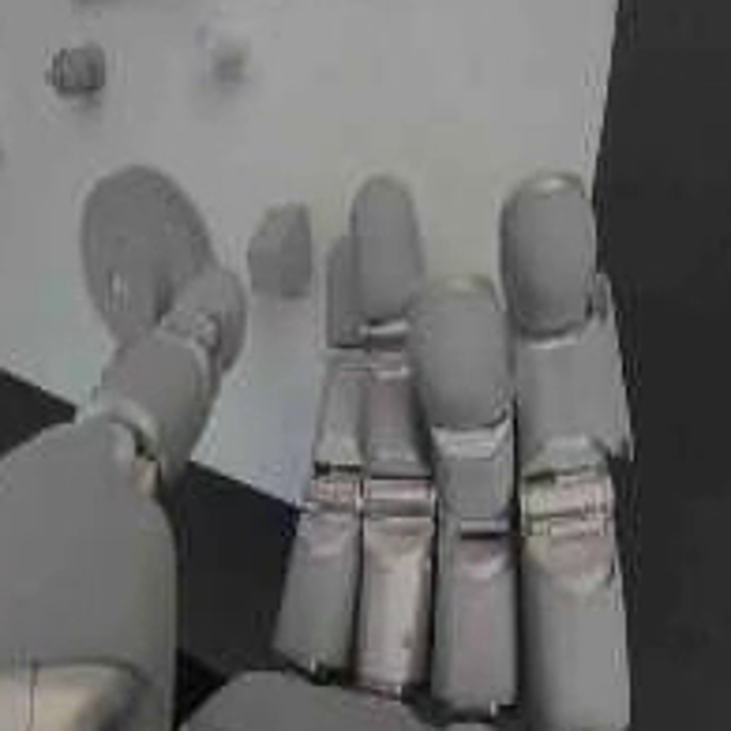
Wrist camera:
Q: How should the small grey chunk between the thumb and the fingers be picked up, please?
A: Pinch it gently from both sides.
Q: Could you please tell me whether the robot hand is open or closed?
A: The hand is open, with its fingers extended.
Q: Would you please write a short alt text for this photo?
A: A grey robotic hand reaches over a pale surface with a few small objects on it.
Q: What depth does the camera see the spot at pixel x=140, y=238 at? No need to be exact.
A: roughly 6 inches
